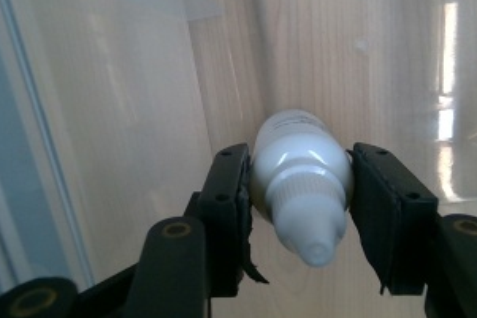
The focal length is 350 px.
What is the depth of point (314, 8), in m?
0.136
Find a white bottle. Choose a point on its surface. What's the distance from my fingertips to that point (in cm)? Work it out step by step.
Where the fingertips would meet: at (299, 167), depth ≈ 11.2 cm
White bottle: at (301, 168), depth ≈ 8.3 cm
Forward = object depth − fingertip depth = 8.3 − 11.2 = -2.9 cm
Right of the fingertips ≈ -0.2 cm
Down from the fingertips ≈ -0.1 cm
Total distance = √(forward² + right² + down²) = √((-2.9)² + (-0.2)² + (-0.1)²) = 2.9 cm
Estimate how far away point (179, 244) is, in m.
0.063
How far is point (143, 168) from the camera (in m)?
0.158
